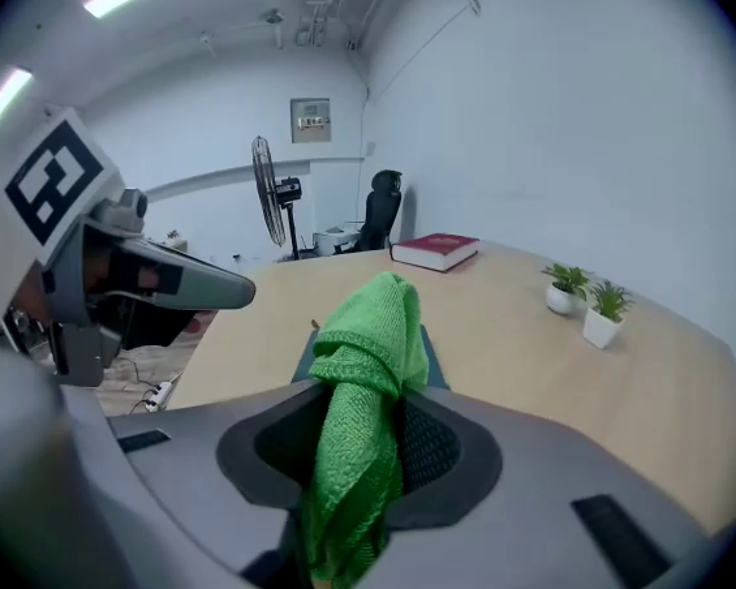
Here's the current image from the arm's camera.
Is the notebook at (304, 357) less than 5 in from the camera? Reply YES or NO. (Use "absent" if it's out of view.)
NO
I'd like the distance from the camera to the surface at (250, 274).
20.2 in
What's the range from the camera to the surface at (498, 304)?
12.5 in
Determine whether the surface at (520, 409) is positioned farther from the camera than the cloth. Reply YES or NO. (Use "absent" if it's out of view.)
YES
